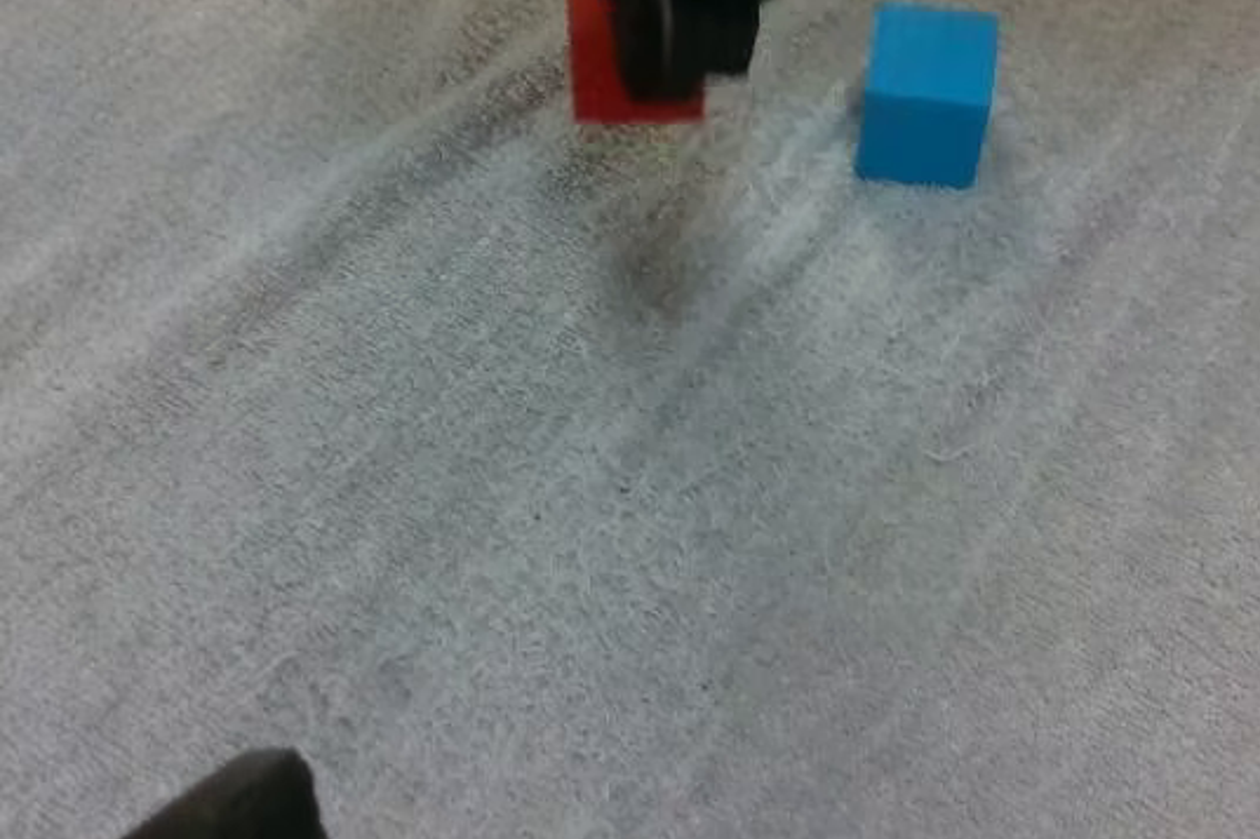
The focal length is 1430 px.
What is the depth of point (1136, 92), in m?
0.481
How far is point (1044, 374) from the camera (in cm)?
42.4
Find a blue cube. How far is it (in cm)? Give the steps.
Pixel: (932, 71)
Edges: (916, 182), (940, 10)
Size in the image = sqrt((940 - 916)^2 + (182 - 10)^2) = 174 px
True size: about 5.3 cm
Distance = focal length * true size / size in the image = 1430 * 5.3 / 174 = 43.6 cm
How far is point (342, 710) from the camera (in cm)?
37.0
